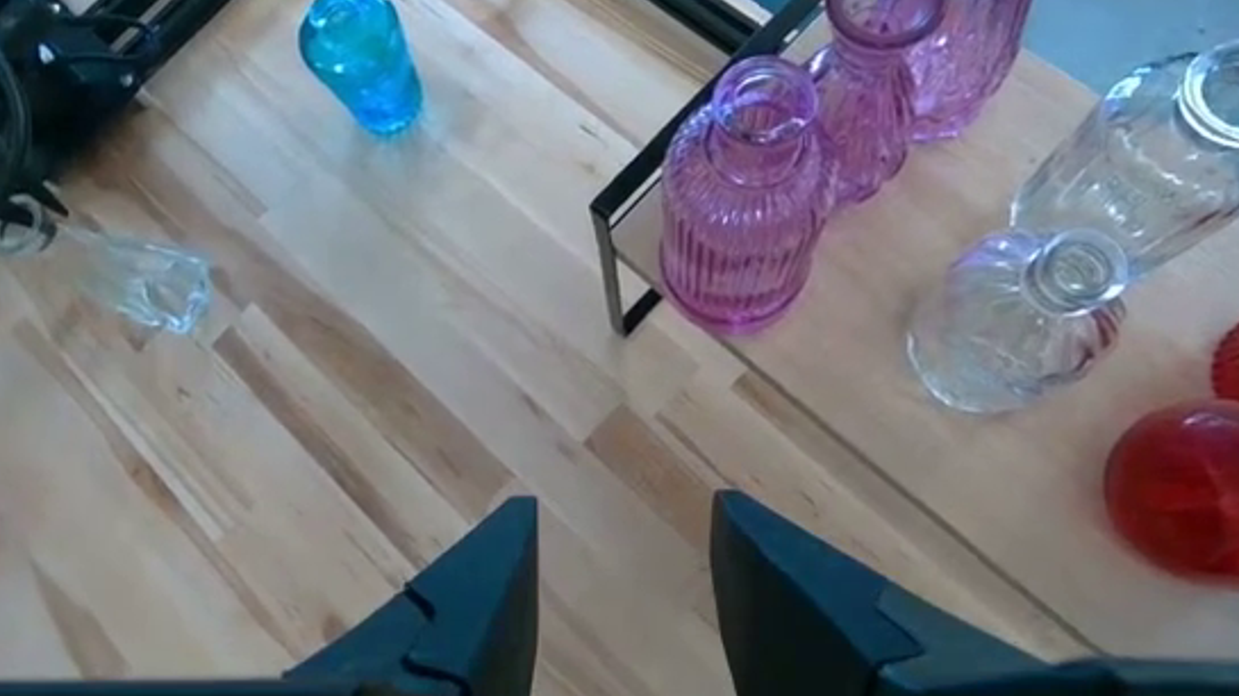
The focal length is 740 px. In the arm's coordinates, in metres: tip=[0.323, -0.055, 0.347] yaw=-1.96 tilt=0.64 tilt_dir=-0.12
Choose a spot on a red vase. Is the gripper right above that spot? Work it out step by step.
Red vase: pixel (1185, 485)
Where the gripper would land: (686, 576)
Gap right in the picture ~ 0.177 m
Gap up in the picture ~ 0.026 m
Picture right, in the arm's axes = (cos(yaw), sin(yaw)) = (cos(-1.96), sin(-1.96)) = (-0.379, -0.925)
Picture up, in the arm's axes = (-sin(yaw), cos(yaw)) = (0.925, -0.379)
Move = gap right * picture right + gap up * picture up = 0.177 * (-0.379, -0.925) + 0.026 * (0.925, -0.379) = (-0.043, -0.174) m
New position = tip + move = (0.323, -0.055) + (-0.043, -0.174) = (0.280, -0.229) m
Distance to move = sqrt((-0.043)**2 + (-0.174)**2) = 0.179 m
Lined up (within 0.02 m)? 0.179 >= 0.02, so no
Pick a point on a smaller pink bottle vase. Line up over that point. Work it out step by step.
Smaller pink bottle vase: pixel (867, 92)
Where the gripper would land: (686, 576)
Gap right in the picture ~ 0.075 m
Gap up in the picture ~ 0.160 m
Picture right, in the arm's axes = (cos(yaw), sin(yaw)) = (cos(-1.96), sin(-1.96)) = (-0.379, -0.925)
Picture up, in the arm's axes = (-sin(yaw), cos(yaw)) = (0.925, -0.379)
Move = gap right * picture right + gap up * picture up = 0.075 * (-0.379, -0.925) + 0.160 * (0.925, -0.379) = (0.120, -0.130) m
New position = tip + move = (0.323, -0.055) + (0.120, -0.130) = (0.443, -0.185) m
Distance to move = sqrt(0.120**2 + (-0.130)**2) = 0.177 m
Lined up before the move (within 0.02 m)? 0.177 >= 0.02, so no
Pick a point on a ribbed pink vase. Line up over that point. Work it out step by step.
Ribbed pink vase: pixel (751, 155)
Where the gripper would land: (686, 576)
Gap right in the picture ~ 0.030 m
Gap up in the picture ~ 0.118 m
Picture right, in the arm's axes = (cos(yaw), sin(yaw)) = (cos(-1.96), sin(-1.96)) = (-0.379, -0.925)
Picture up, in the arm's axes = (-sin(yaw), cos(yaw)) = (0.925, -0.379)
Move = gap right * picture right + gap up * picture up = 0.030 * (-0.379, -0.925) + 0.118 * (0.925, -0.379) = (0.098, -0.072) m
New position = tip + move = (0.323, -0.055) + (0.098, -0.072) = (0.421, -0.127) m
Distance to move = sqrt(0.098**2 + (-0.072)**2) = 0.122 m
Lined up before the move (within 0.02 m)? 0.122 >= 0.02, so no
